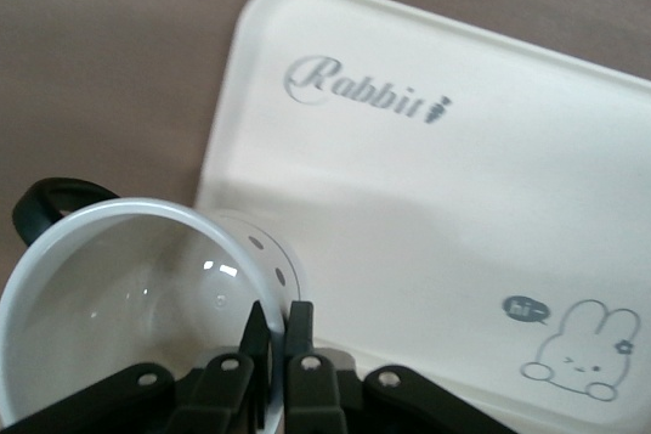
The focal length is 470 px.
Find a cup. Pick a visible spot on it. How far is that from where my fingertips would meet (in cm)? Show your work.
Where the fingertips would meet: at (281, 344), depth: about 16.4 cm
Cup: at (122, 282), depth: about 19.7 cm
Forward = object depth - fingertip depth = 19.7 - 16.4 = 3.3 cm
Right of the fingertips: about -6.9 cm
Down from the fingertips: about -1.4 cm
Total distance = sqrt(forward^2 + right^2 + down^2) = sqrt(3.3^2 + (-6.9)^2 + (-1.4)^2) = 7.8 cm
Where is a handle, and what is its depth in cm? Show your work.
Pixel: (49, 198)
Edge pixels: (14, 224), (90, 182)
Size in pixels = sqrt((90 - 14)^2 + (224 - 182)^2) = 87 px
Actual size: about 3.3 cm
Distance from the camera = focal length * actual size / size in pixels = 470 * 3.3 / 87 = 17.8 cm
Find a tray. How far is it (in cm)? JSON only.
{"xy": [479, 192], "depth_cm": 25.8}
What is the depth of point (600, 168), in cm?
24.8
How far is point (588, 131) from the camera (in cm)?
24.4
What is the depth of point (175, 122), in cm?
26.8
